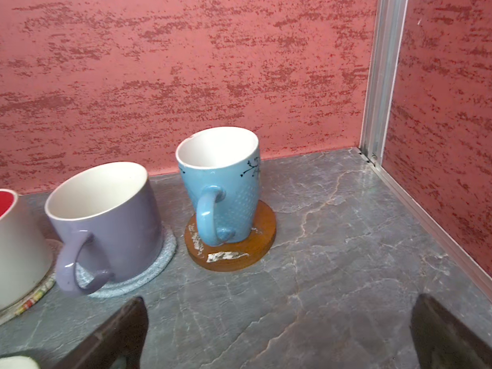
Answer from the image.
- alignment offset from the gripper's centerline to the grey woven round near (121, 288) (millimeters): left 150 and down 141
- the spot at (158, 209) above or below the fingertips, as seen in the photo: above
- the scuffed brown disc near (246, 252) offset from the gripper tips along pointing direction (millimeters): 158
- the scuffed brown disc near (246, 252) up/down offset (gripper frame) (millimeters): down 128
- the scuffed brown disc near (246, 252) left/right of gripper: left
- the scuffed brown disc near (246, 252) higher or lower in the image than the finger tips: higher
